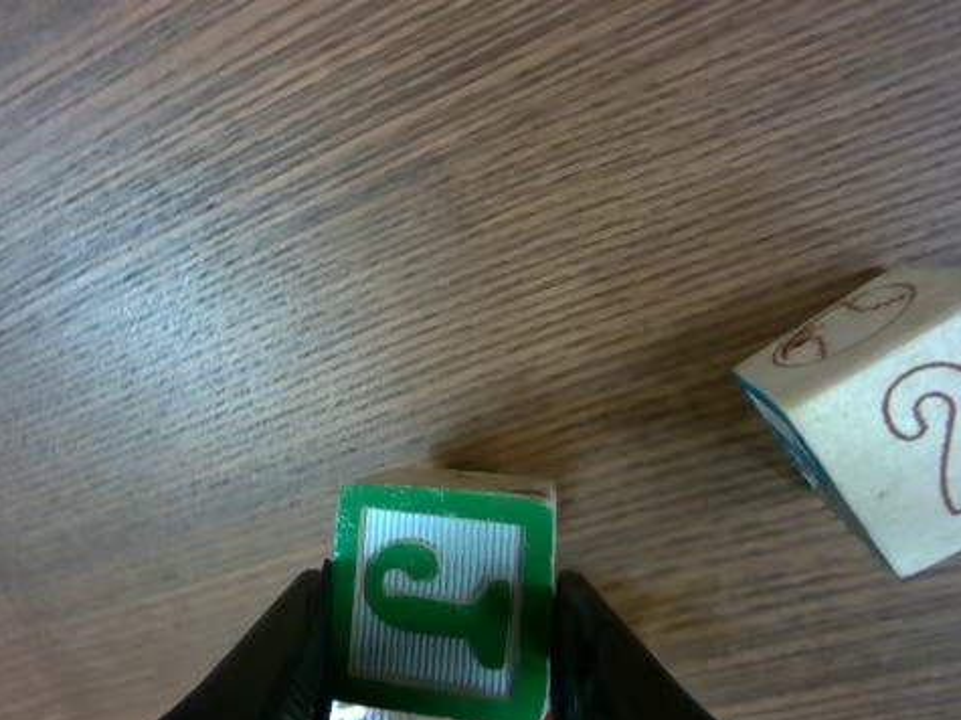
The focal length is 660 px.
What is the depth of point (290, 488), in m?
0.135
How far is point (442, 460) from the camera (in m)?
0.128
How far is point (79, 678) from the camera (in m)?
0.155
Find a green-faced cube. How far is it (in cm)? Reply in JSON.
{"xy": [446, 532], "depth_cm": 8.4}
